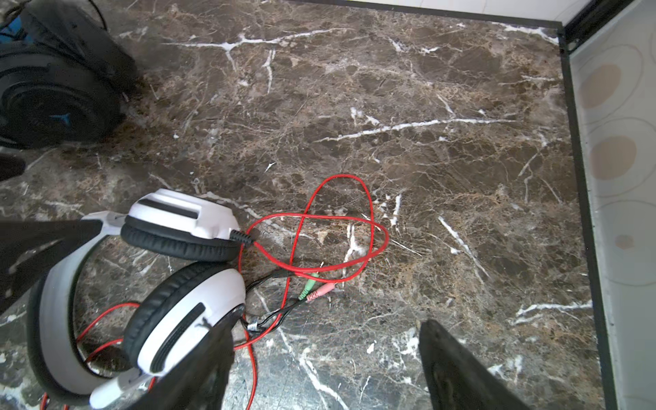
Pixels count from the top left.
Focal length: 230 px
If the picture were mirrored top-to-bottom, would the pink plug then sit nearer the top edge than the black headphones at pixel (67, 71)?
yes

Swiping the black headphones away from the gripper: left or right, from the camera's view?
left

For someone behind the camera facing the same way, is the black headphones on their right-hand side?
no

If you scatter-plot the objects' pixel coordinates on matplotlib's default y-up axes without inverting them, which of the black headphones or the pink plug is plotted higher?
the pink plug

